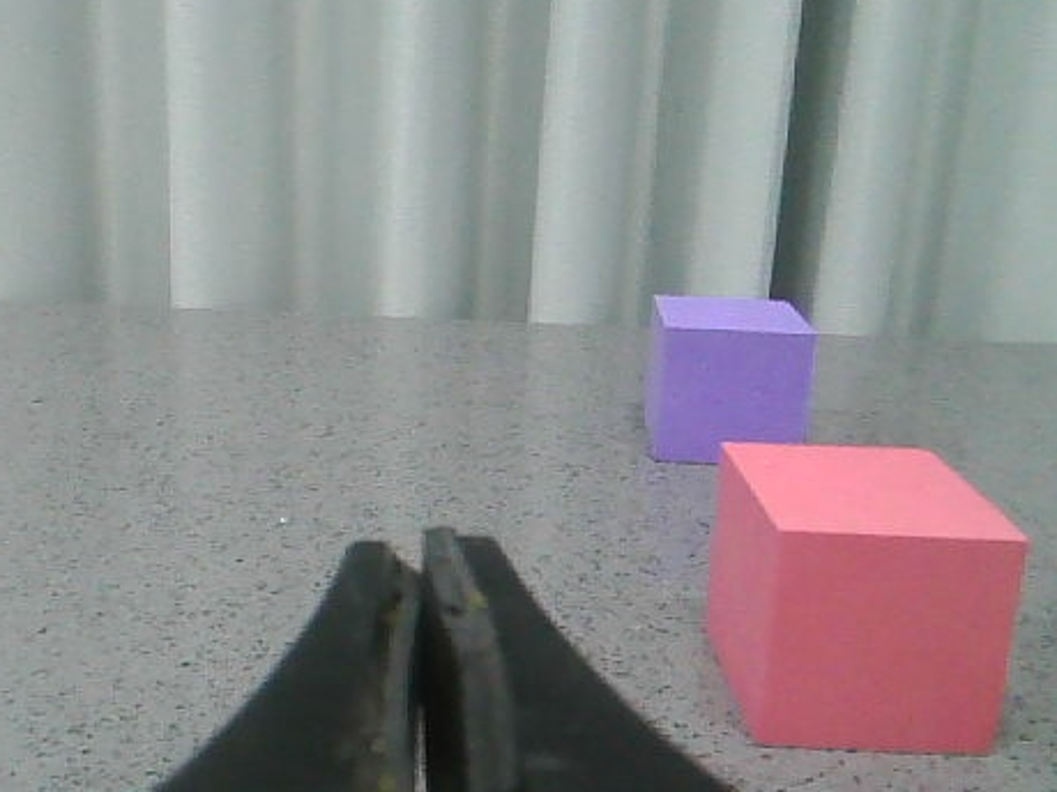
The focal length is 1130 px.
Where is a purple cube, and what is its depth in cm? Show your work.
Location: (728, 378)
Edge pixels: (648, 377), (809, 384)
Apparent span = sqrt((809 - 648)^2 + (384 - 377)^2) = 161 px
Actual span: about 6.5 cm
Depth = focal length * actual span / apparent span = 1130 * 6.5 / 161 = 45.6 cm
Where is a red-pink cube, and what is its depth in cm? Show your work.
Location: (867, 569)
Edge pixels: (711, 591), (1016, 604)
Apparent span = sqrt((1016 - 711)^2 + (604 - 591)^2) = 305 px
Actual span: about 8.1 cm
Depth = focal length * actual span / apparent span = 1130 * 8.1 / 305 = 30.0 cm
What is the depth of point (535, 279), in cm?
71.9
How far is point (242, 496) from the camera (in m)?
0.437
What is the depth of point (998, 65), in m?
0.684
